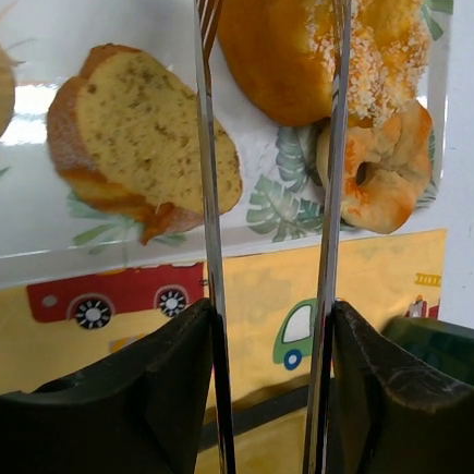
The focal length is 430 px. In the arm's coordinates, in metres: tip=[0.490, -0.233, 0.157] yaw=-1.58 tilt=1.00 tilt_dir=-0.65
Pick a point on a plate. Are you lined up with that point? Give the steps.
Plate: at (19, 227)
Going straight down, the gripper lands at: (124, 265)
Gap right in the image ~ -0.051 m
Gap up in the image ~ 0.025 m
Image right, in the arm's axes = (cos(yaw), sin(yaw)) = (cos(-1.58), sin(-1.58)) = (-0.009, -1.000)
Image up, in the arm's axes = (-sin(yaw), cos(yaw)) = (1.000, -0.009)
Move = gap right * image right + gap up * image up = -0.051 * (-0.009, -1.000) + 0.025 * (1.000, -0.009) = (0.025, 0.051) m
Goal = tip + move = (0.490, -0.233) + (0.025, 0.051) = (0.515, -0.182) m
Length of the move = sqrt(0.025**2 + 0.051**2) = 0.057 m
Lined up (within 0.02 m)? 0.057 >= 0.02, so no
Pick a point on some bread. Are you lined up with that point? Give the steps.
Bread: at (123, 140)
Going straight down, the gripper lands at: (124, 265)
Gap right in the image ~ -0.009 m
Gap up in the image ~ 0.067 m
Image right, in the arm's axes = (cos(yaw), sin(yaw)) = (cos(-1.58), sin(-1.58)) = (-0.009, -1.000)
Image up, in the arm's axes = (-sin(yaw), cos(yaw)) = (1.000, -0.009)
Move = gap right * image right + gap up * image up = -0.009 * (-0.009, -1.000) + 0.067 * (1.000, -0.009) = (0.067, 0.008) m
Goal = tip + move = (0.490, -0.233) + (0.067, 0.008) = (0.557, -0.225) m
Length of the move = sqrt(0.067**2 + 0.008**2) = 0.067 m
Lined up (within 0.02 m)? 0.067 >= 0.02, so no
